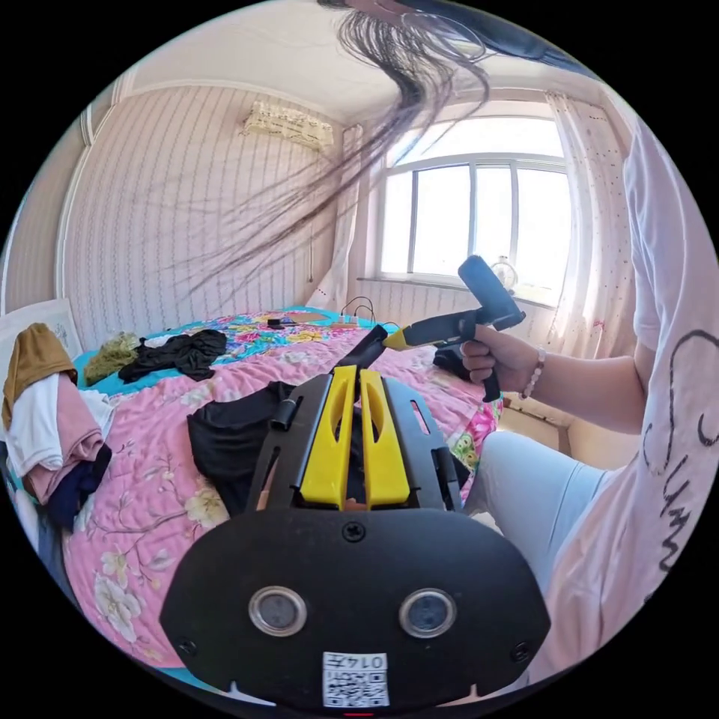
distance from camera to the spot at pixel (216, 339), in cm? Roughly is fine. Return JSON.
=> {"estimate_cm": 94}
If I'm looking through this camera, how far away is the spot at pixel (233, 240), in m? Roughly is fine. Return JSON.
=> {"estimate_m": 1.47}
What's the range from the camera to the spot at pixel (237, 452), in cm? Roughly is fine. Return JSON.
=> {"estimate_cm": 36}
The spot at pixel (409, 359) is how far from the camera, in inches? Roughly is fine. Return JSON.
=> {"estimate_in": 36}
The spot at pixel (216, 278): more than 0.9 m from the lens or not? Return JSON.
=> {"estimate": true}
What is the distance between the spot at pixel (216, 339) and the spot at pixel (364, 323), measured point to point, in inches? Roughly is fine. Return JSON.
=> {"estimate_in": 37}
